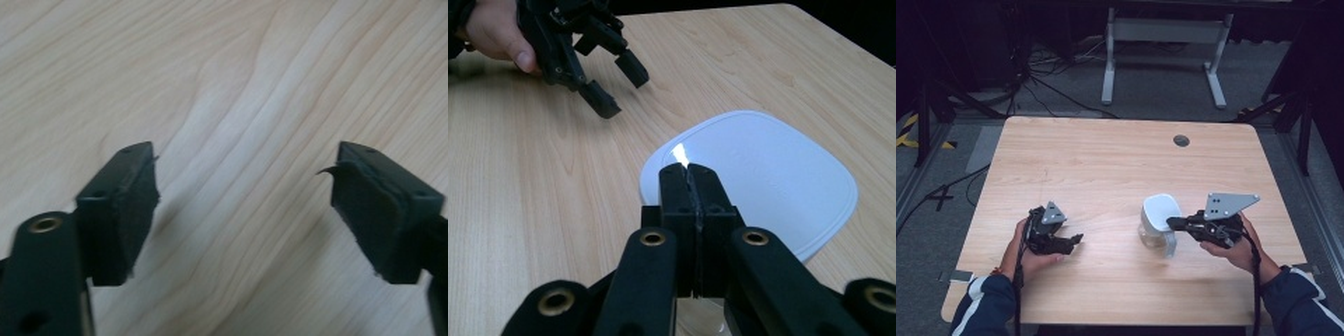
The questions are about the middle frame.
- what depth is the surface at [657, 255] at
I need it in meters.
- 0.067 meters.
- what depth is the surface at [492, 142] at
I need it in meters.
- 0.285 meters.
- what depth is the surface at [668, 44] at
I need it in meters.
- 0.447 meters.
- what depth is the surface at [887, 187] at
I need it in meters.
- 0.299 meters.
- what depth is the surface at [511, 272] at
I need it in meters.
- 0.208 meters.
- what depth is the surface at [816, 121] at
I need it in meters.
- 0.358 meters.
